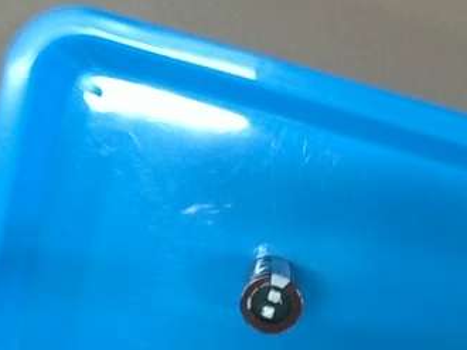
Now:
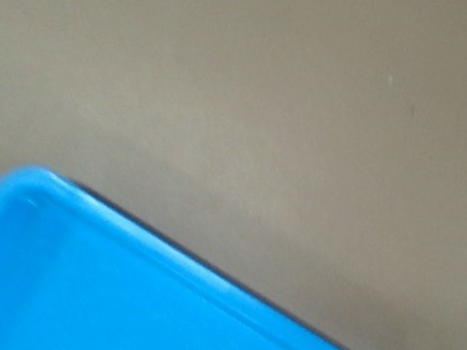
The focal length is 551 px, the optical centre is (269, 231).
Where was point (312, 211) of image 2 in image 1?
out of view
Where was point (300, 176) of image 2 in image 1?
out of view
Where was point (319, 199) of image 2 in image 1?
out of view
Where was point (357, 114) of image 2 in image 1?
out of view
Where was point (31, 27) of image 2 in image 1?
out of view
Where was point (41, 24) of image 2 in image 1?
out of view
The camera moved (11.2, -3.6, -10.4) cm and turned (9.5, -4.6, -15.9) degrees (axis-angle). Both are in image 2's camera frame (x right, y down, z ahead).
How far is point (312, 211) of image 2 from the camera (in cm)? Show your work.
In image 1: out of view, so can't triangulate
Depth ≈ 38.5 cm
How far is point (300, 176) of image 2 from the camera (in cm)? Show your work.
In image 1: out of view, so can't triangulate
Depth ≈ 38.7 cm
